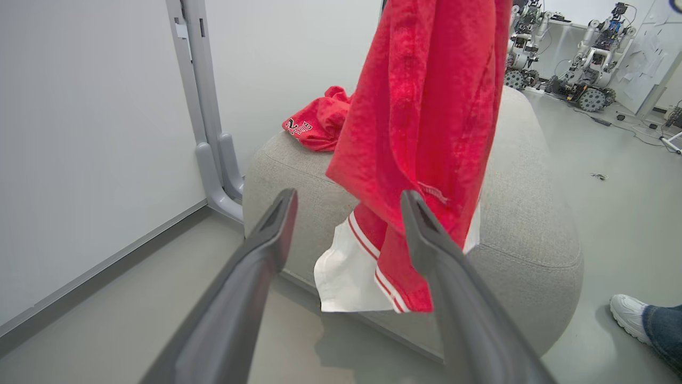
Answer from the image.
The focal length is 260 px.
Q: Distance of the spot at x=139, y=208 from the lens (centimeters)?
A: 58.2
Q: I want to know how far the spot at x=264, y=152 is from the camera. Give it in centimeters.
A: 48.4
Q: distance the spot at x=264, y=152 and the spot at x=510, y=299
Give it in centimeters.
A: 45.4
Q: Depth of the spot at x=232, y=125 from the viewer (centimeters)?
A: 73.0
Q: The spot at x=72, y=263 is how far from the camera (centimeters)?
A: 49.4
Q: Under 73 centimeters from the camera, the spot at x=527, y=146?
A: yep
